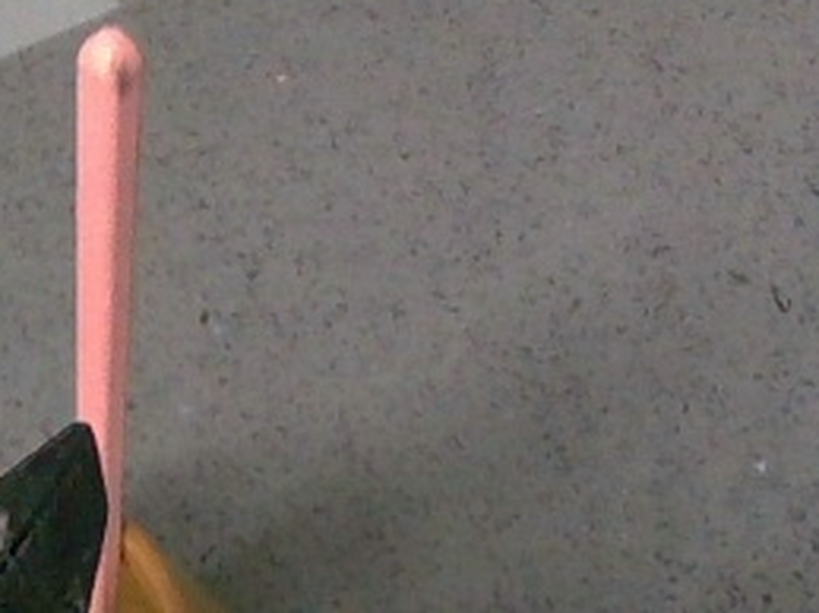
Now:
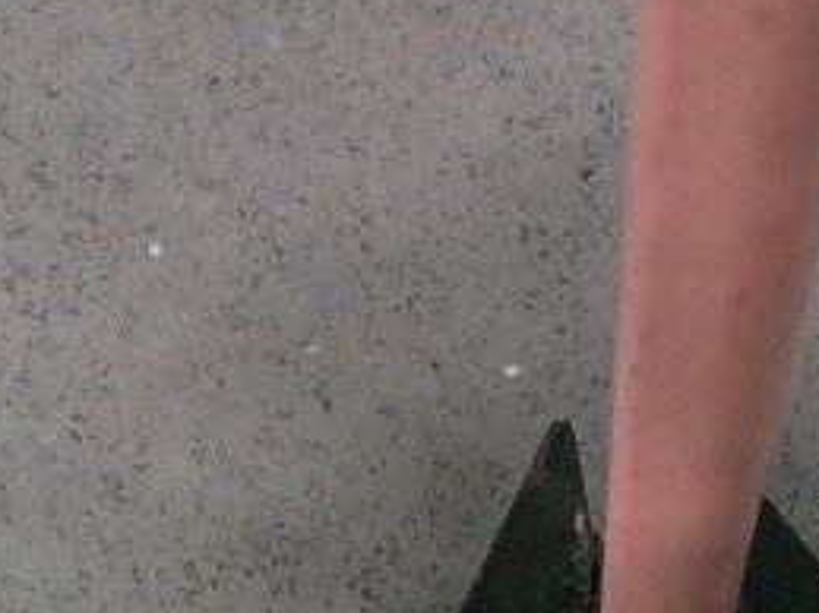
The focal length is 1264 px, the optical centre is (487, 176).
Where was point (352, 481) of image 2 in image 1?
hidden
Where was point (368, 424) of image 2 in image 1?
hidden
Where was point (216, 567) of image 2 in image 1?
out of view
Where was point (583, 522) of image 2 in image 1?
on the gripper
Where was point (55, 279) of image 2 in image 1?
out of view
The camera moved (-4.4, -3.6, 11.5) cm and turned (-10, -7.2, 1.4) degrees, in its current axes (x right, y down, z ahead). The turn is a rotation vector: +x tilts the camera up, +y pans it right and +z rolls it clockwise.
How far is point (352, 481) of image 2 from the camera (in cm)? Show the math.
In image 1: hidden, so can't triangulate
Depth ≈ 25.9 cm
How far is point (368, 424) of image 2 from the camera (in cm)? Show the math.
In image 1: hidden, so can't triangulate
Depth ≈ 26.3 cm
